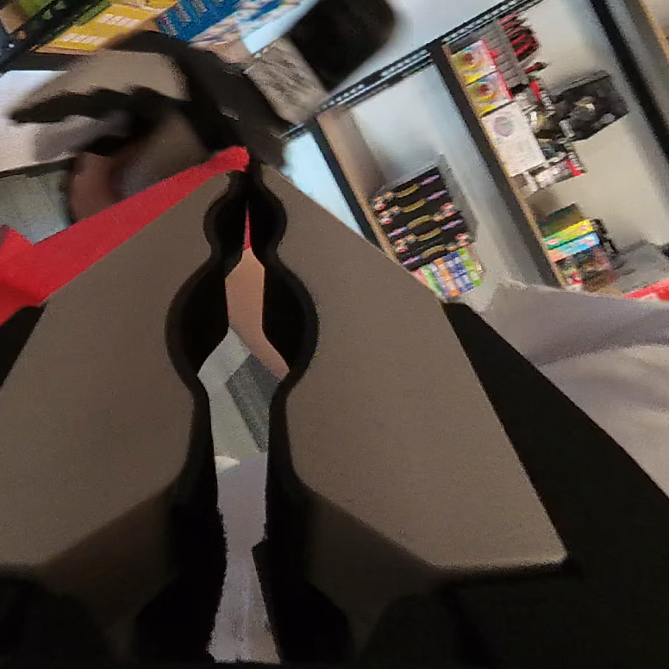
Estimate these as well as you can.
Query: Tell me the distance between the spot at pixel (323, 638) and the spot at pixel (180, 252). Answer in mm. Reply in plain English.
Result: I get 217 mm.
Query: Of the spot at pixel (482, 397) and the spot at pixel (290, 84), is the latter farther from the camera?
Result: Yes.
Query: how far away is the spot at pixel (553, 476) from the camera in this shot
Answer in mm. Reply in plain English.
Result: Looks like 78 mm.
